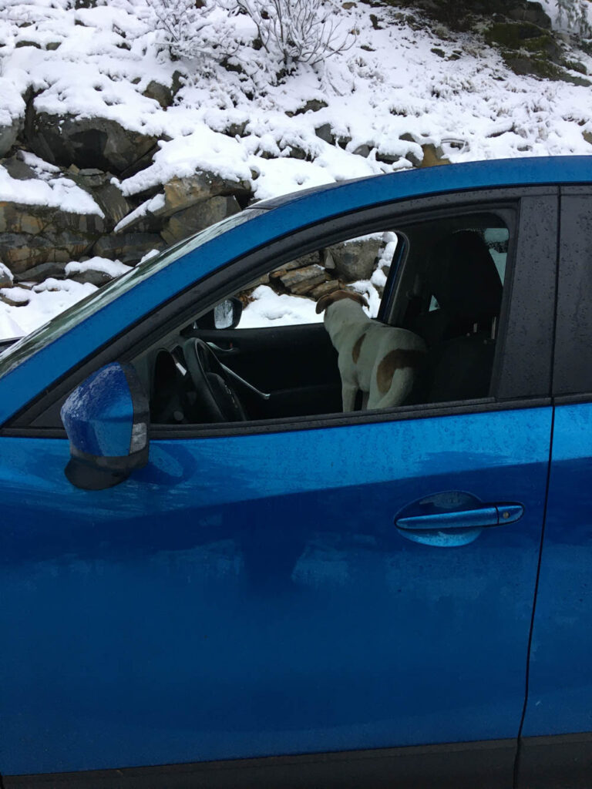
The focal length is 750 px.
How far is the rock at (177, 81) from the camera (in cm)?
876.6
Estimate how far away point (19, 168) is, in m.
7.445
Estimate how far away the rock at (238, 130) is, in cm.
834.4
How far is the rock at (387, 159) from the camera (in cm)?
861.7
